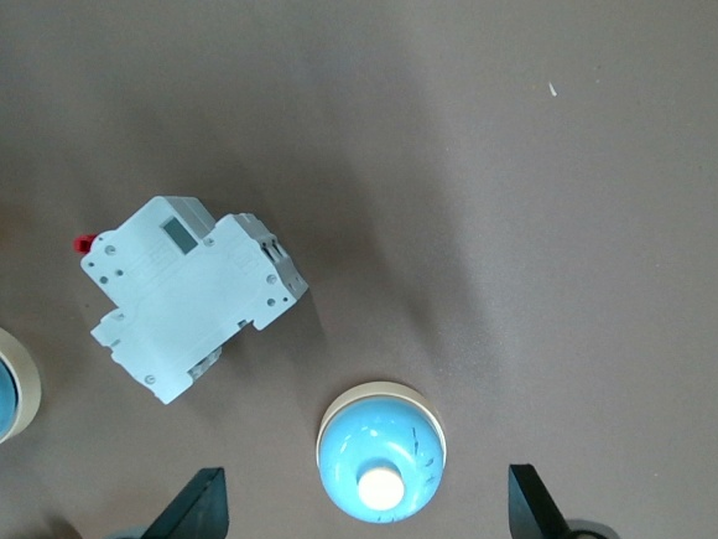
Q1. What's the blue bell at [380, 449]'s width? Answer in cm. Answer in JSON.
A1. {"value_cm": 6.0}

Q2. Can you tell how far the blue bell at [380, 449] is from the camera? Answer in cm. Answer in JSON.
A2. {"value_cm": 20.8}

